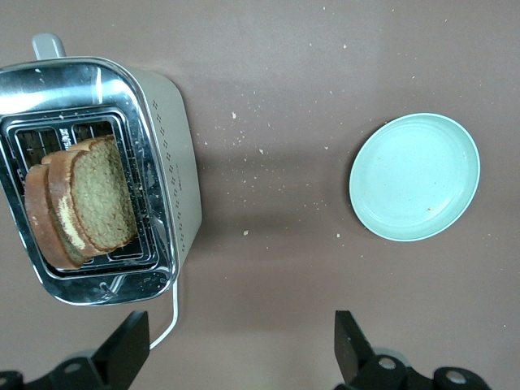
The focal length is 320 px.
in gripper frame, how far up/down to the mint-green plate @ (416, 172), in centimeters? Up by 7.4 cm.
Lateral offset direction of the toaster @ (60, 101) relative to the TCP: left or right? Left.
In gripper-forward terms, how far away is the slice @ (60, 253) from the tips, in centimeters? 10.8 cm.
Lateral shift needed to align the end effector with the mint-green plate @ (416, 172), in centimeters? Right by 24.9 cm.
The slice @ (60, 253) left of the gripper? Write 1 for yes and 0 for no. 1
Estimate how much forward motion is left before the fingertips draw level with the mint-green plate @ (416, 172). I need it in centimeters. 33.2 cm.
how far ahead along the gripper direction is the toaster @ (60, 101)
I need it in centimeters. 12.1 cm.
